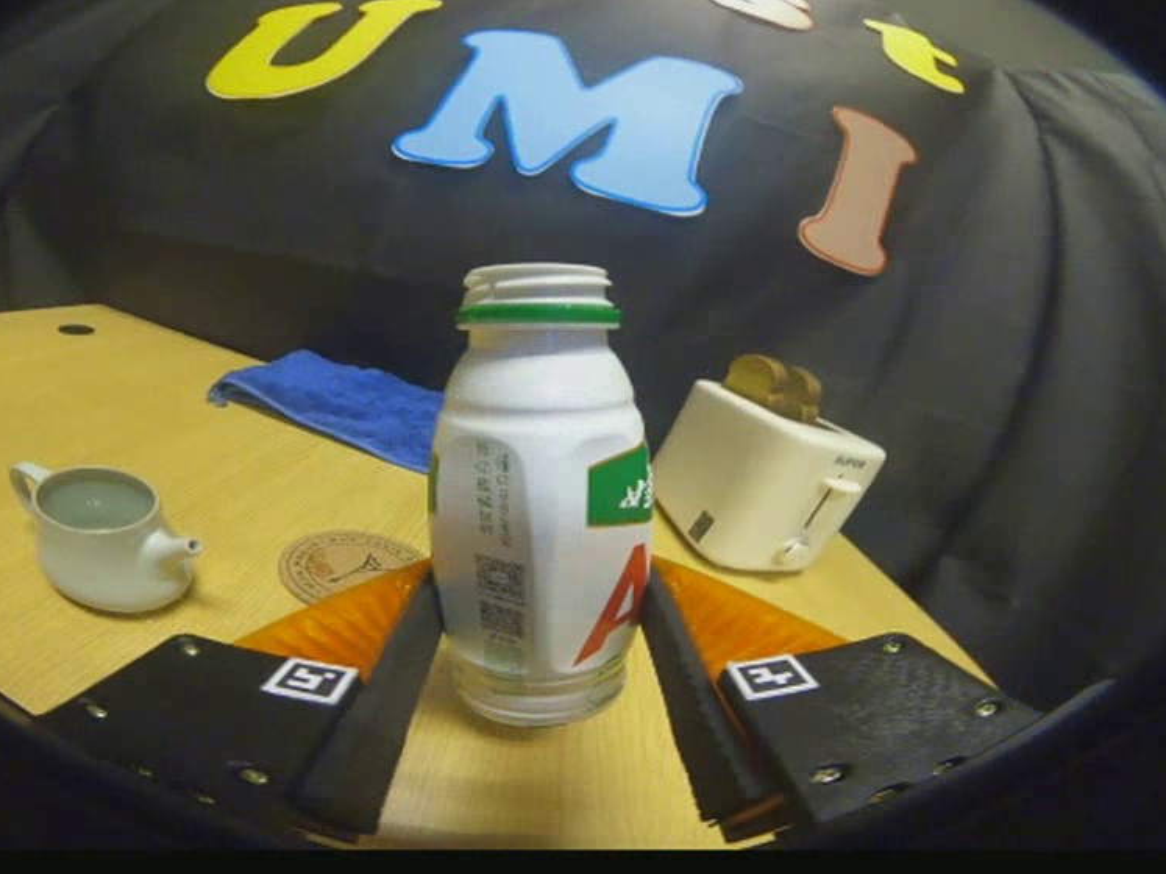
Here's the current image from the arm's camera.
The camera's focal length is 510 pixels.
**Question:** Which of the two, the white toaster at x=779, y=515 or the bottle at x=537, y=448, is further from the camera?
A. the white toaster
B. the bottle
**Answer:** A.

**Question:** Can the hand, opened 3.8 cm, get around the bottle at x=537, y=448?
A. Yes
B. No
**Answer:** B.

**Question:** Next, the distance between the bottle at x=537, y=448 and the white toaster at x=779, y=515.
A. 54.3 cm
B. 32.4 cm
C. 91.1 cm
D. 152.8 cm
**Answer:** B.

